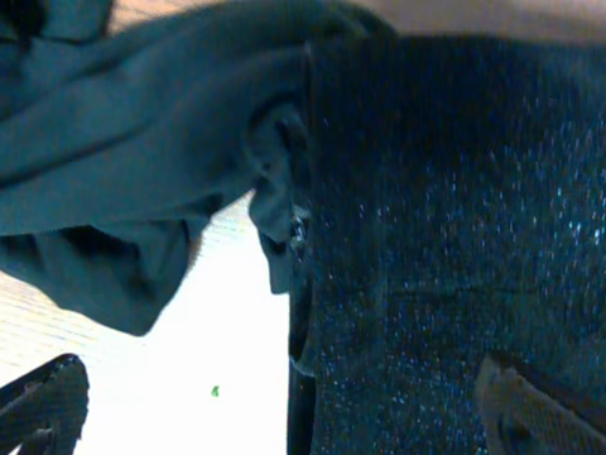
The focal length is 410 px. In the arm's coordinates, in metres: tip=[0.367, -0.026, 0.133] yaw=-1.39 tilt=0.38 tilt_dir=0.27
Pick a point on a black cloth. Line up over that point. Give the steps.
Black cloth: at (66, 139)
Going straight down, the gripper lands at: (280, 269)
Error right in the image: about -0.097 m
Error up in the image: about 0.066 m
Image right, in the arm's axes = (cos(yaw), sin(yaw)) = (cos(-1.39), sin(-1.39)) = (0.180, -0.984)
Image up, in the arm's axes = (-sin(yaw), cos(yaw)) = (0.984, 0.180)
Move = error right * image right + error up * image up = -0.097 * (0.180, -0.984) + 0.066 * (0.984, 0.180) = (0.047, 0.107) m
New position = tip + move = (0.367, -0.026) + (0.047, 0.107) = (0.414, 0.081) m
Length of the move = sqrt(0.047^2 + 0.107^2) = 0.117 m
Lined up before moving (within 0.02 m)? 0.117 >= 0.02, so no
